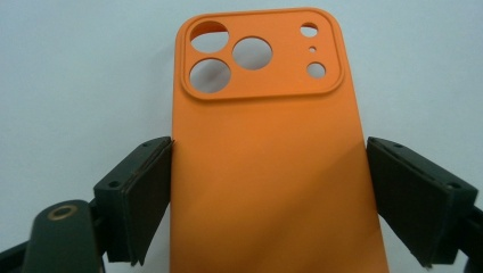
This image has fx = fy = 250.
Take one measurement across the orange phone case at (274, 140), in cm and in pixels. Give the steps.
Actual size: about 6.6 cm
Edges: (174, 140), (362, 140)
Apparent size = 362 - 174 = 188 px
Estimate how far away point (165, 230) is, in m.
0.108
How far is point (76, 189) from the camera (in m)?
0.120
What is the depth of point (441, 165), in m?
0.123
